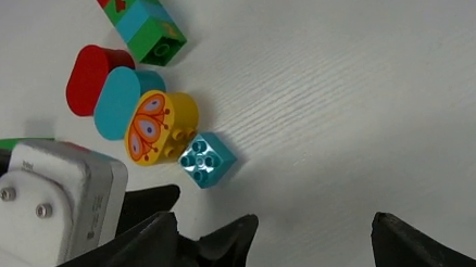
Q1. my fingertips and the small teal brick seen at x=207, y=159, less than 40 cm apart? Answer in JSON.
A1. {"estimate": true}

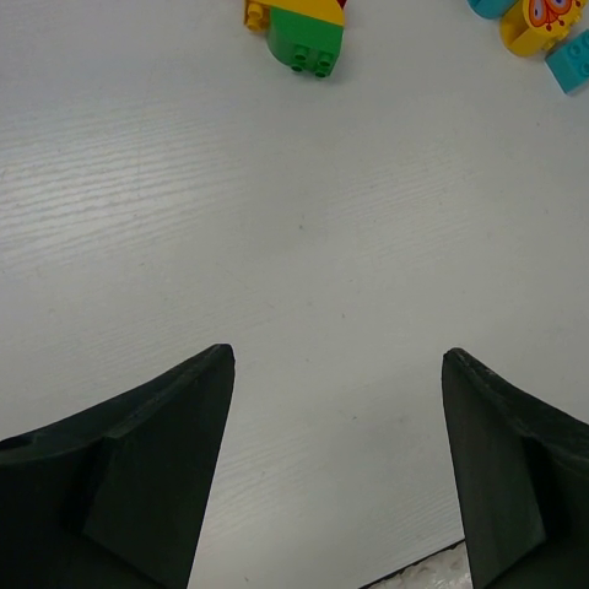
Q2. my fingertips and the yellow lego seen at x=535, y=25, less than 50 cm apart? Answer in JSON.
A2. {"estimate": true}

